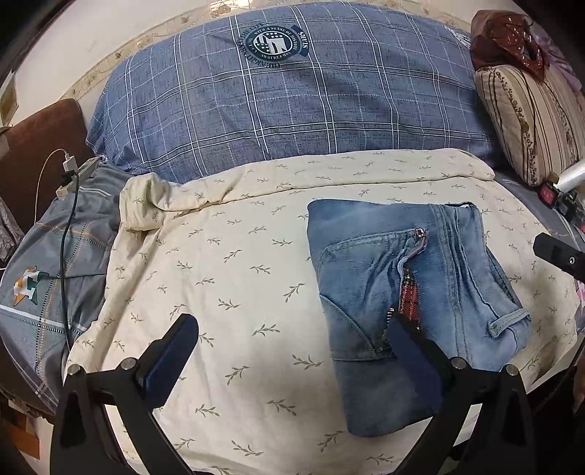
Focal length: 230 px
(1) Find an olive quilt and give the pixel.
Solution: I can't spot any olive quilt.
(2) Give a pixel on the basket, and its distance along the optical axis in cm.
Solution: This photo doesn't show any basket.
(3) If I'm looking through this camera, how far away is the folded blue denim pants seen at (x=410, y=292)? I need it in cm. Use a full sentence.
Solution: From the look of it, the folded blue denim pants seen at (x=410, y=292) are 15.3 cm from the camera.
(4) How much distance separates the camera from point (x=382, y=295)? I need it in cm. Use a full sentence.
Solution: From the lens, point (x=382, y=295) is about 16.4 cm away.
(5) Which is farther from the spot the photo was taken from, the blue plaid pillow seen at (x=293, y=94) or point (x=181, y=410)? Use a full sentence.
Solution: Of the blue plaid pillow seen at (x=293, y=94) and point (x=181, y=410), the one farther from the camera is the blue plaid pillow seen at (x=293, y=94).
